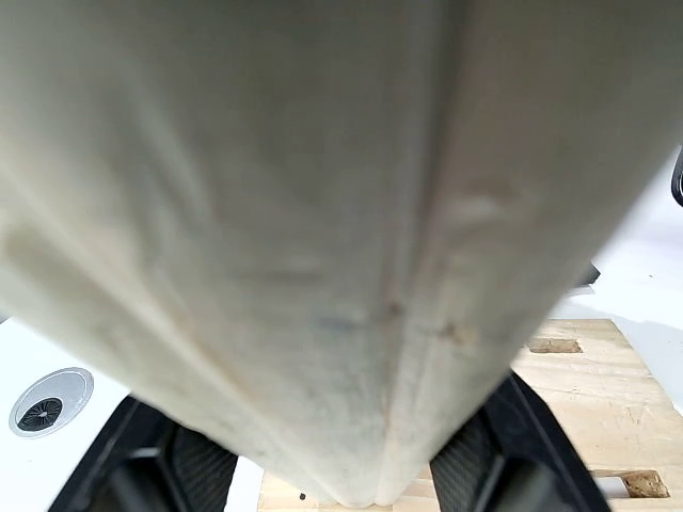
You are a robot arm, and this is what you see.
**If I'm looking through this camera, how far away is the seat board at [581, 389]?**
7.1 in from the camera.

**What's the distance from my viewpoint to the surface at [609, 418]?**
The depth is 6.5 in.

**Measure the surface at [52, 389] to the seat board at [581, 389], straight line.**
Roughly 14.6 in in a straight line.

